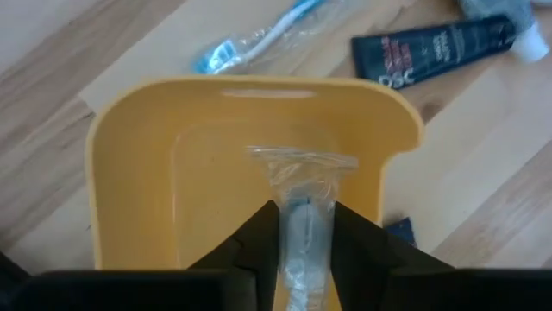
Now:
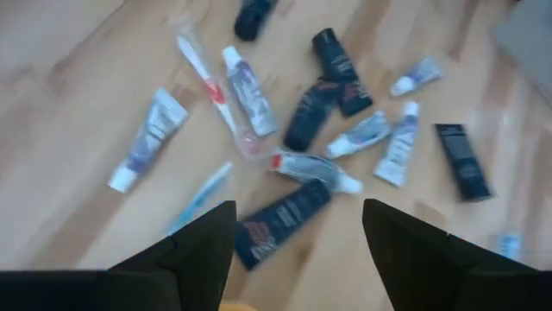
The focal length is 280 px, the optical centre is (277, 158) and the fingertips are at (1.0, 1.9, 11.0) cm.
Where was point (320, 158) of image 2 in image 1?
out of view
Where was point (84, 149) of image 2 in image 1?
out of view
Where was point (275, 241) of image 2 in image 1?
[413, 75]
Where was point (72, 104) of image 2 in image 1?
out of view
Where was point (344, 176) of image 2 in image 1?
[533, 28]
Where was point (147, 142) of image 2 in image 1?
out of view
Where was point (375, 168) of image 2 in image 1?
out of view
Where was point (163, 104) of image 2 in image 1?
out of view
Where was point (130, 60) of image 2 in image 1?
out of view
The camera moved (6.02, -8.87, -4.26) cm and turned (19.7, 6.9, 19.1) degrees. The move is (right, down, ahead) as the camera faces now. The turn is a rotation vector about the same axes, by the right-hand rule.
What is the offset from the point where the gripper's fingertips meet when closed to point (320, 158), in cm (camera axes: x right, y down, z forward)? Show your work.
Match in image 1: out of view, so can't triangulate
Estimated depth ≈ 28.8 cm
Right of the camera = (x − centre x) × depth ÷ focal length = (320 − 277) × 28.8 ÷ 280 = 4.4 cm
Down from the camera = (y − centre y) × depth ÷ focal length = (158 − 158) × 28.8 ÷ 280 = 0.0 cm
From the fingertips = (right, down, depth) − fingertips = (4.4, 0.0, 28.8) − (1.0, 1.9, 11.0) = (3.4, -1.9, 17.8) cm
Would closing now pinch that exact spot? no
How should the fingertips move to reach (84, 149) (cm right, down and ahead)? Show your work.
Match in image 1: out of view, so can't triangulate
Estimated depth ≈ 25.4 cm
Right of the camera ≈ -17.7 cm
Down from the camera ≈ -0.8 cm
From the fingertips = (right, down, depth) − fingertips = (-17.7, -0.8, 25.4) − (1.0, 1.9, 11.0) = (-18.7, -2.7, 14.4) cm
Would closing now pinch that exact spot? no
